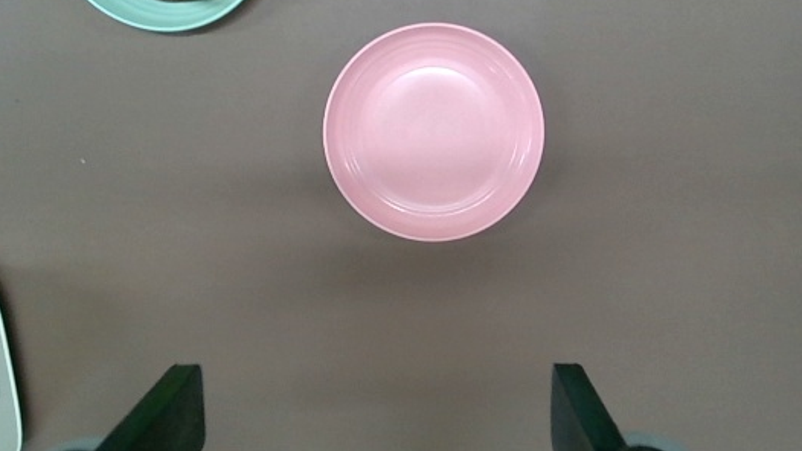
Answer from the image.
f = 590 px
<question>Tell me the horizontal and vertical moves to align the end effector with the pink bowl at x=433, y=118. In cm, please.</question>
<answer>Jog 2.6 cm right and 6.2 cm up.</answer>
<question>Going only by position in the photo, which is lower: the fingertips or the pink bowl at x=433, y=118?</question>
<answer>In the photo, the fingertips appear lower than the pink bowl at x=433, y=118.</answer>
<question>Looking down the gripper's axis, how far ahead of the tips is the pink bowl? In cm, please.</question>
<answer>Roughly 39.0 cm.</answer>
